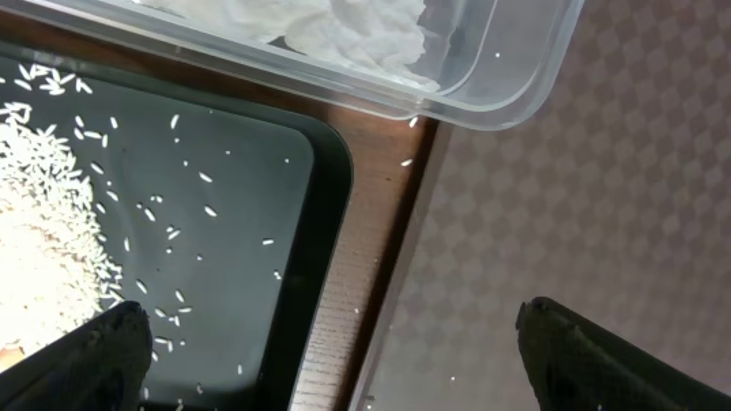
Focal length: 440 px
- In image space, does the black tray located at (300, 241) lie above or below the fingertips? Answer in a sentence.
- The black tray located at (300, 241) appears above the fingertips in the picture.
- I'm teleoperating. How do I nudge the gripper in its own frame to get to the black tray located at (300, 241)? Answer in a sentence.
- Shift 1.6 cm to the left, 6.2 cm down and 11.7 cm forward.
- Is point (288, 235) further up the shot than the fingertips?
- Yes.
